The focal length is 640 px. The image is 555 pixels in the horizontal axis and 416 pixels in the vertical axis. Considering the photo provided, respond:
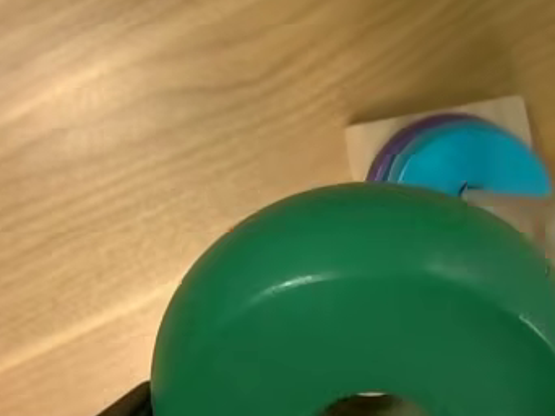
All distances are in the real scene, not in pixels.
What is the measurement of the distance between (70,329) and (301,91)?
16.1cm

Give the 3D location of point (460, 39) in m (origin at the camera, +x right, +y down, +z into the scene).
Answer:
(0.087, -0.080, 0.294)

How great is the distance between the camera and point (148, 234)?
1.045 ft

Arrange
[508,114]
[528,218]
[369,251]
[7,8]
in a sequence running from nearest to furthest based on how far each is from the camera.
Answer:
[369,251], [528,218], [508,114], [7,8]

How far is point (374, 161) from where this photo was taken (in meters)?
0.27

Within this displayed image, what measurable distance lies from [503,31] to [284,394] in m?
0.26

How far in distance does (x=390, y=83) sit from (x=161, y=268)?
0.466 feet

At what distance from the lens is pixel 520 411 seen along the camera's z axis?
78mm

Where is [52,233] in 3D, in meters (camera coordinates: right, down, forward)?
(-0.107, 0.012, 0.324)

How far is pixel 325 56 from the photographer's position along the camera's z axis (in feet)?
0.99

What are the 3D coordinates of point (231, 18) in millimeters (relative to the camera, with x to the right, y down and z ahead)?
(-21, -90, 306)

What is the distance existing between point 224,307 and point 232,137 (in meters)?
0.24

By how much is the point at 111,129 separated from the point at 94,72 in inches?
1.10

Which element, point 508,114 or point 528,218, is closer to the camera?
point 528,218

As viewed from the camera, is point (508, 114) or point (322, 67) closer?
point (508, 114)

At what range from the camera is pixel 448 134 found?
225 mm

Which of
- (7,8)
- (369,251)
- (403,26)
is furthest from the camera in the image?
(7,8)

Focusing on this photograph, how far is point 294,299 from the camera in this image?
75mm

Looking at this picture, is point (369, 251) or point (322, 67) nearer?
point (369, 251)

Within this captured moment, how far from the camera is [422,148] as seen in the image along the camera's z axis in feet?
0.74

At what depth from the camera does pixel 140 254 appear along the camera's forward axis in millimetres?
320

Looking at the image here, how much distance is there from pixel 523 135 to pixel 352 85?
83 millimetres

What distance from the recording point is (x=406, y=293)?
0.240ft
